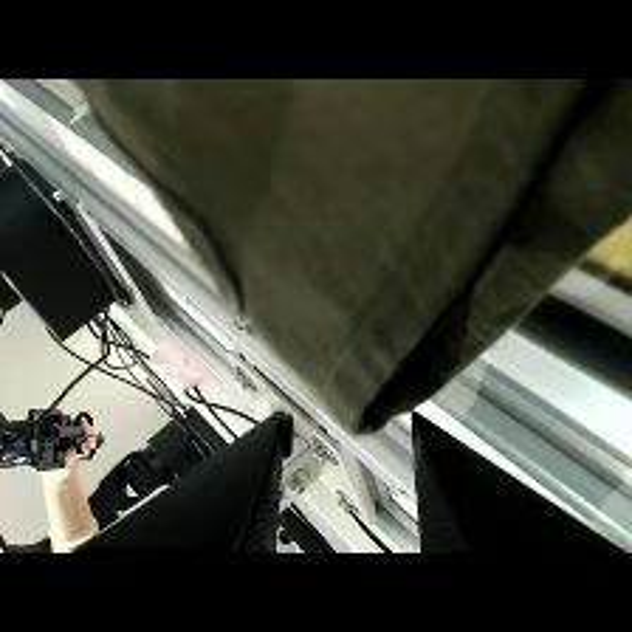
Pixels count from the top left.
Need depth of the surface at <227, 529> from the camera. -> 109 millimeters
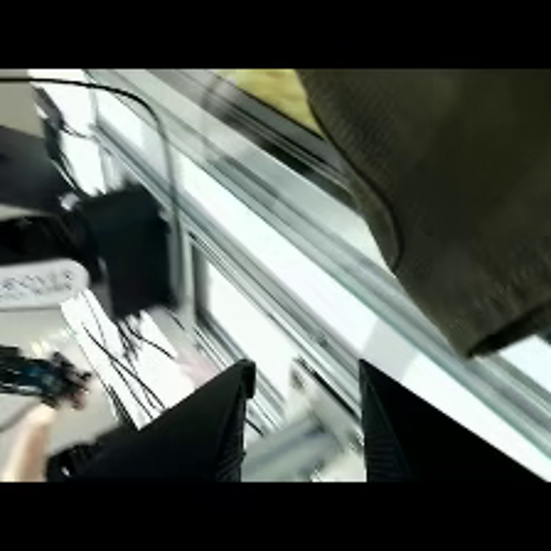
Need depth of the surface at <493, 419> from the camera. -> 281 millimeters
